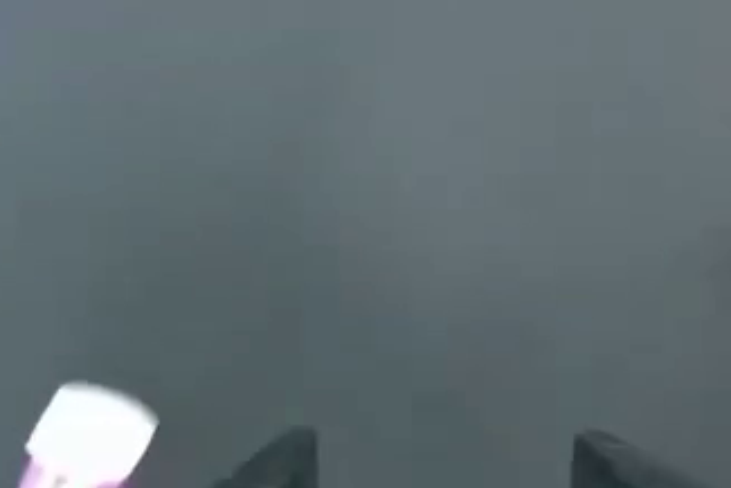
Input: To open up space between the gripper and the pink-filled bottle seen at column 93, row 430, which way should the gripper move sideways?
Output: Right.
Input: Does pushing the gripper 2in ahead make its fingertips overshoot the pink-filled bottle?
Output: No.
